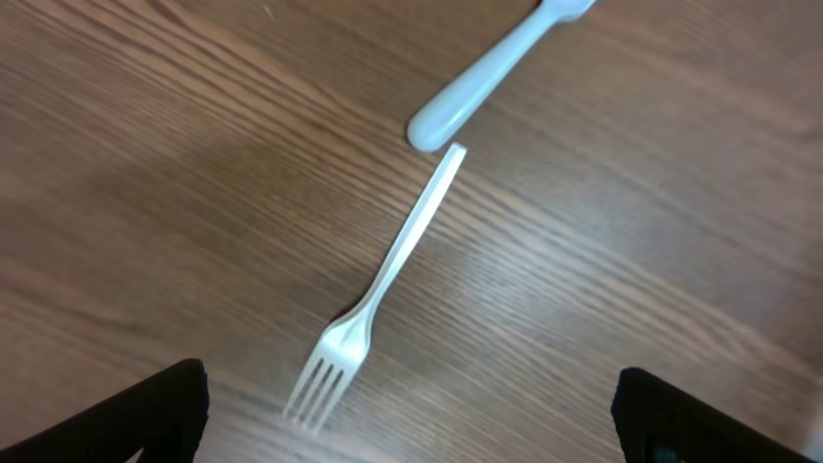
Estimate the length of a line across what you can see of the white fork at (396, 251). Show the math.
Real size ≈ 17.4 cm
Edges: (302, 421), (456, 143)
Apparent size = √((456 - 302)² + (421 - 143)²) = 318 px
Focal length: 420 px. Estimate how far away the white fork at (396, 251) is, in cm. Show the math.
Depth = focal length · real size / apparent size = 420 · 17.4 / 318 = 23.0 cm
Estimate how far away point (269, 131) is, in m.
0.228
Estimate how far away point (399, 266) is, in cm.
22.9
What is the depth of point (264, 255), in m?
0.228
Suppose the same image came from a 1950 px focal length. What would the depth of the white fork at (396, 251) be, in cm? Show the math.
Depth = focal length · real size / apparent size = 1950 · 17.4 / 318 = 106.7 cm
